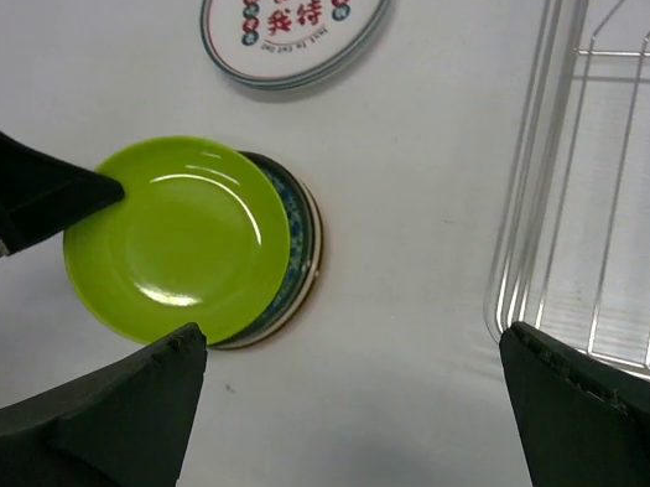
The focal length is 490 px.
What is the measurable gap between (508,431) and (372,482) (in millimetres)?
93

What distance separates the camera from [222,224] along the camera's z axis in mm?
354

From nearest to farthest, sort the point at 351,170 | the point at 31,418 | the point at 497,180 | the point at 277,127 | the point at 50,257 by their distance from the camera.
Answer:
the point at 31,418
the point at 497,180
the point at 351,170
the point at 277,127
the point at 50,257

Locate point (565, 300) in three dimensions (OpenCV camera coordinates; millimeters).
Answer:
(149, 35, 291)

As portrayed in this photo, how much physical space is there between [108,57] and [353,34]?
10.94 inches

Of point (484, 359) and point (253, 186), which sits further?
point (253, 186)

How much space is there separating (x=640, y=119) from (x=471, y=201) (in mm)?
119

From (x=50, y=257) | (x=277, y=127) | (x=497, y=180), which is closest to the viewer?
(x=497, y=180)

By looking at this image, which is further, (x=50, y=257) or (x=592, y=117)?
(x=50, y=257)

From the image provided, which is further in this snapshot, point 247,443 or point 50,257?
point 50,257

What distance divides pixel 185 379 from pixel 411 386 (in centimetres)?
21.2

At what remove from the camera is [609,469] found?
0.081 m

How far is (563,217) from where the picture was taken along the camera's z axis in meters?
0.304

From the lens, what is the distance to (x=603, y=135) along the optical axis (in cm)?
30.8

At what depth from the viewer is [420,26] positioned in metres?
0.383

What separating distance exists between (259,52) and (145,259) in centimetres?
19.5

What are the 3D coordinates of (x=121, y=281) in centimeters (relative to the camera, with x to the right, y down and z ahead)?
(-14.3, 2.7, 35.2)

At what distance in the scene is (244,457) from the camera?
34.4cm

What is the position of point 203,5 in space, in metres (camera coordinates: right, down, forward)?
(-0.107, -0.210, 0.441)

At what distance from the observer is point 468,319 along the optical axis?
31.0 centimetres

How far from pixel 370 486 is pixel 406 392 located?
6.4cm

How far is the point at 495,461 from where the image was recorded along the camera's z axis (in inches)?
11.10

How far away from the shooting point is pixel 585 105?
1.043 feet
